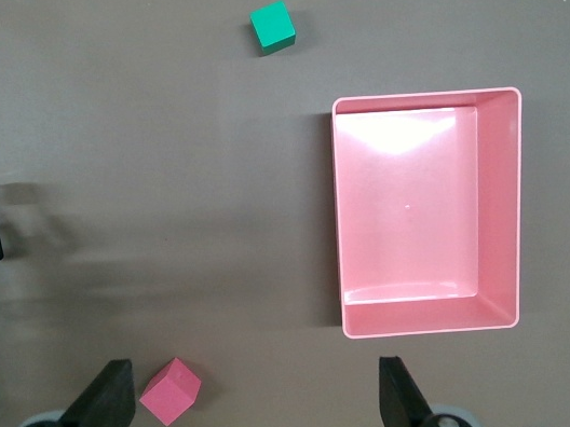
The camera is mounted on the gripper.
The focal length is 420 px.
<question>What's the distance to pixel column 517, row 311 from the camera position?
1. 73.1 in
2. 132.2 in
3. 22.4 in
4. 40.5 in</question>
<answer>3</answer>
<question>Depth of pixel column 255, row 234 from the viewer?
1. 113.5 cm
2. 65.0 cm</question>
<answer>2</answer>
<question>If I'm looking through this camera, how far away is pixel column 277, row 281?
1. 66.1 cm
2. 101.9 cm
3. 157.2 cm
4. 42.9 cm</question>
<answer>1</answer>
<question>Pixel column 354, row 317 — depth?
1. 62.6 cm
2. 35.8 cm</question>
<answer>1</answer>
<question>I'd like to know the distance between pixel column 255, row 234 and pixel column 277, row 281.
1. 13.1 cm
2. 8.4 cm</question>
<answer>2</answer>
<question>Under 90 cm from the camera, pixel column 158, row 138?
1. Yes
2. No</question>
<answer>1</answer>
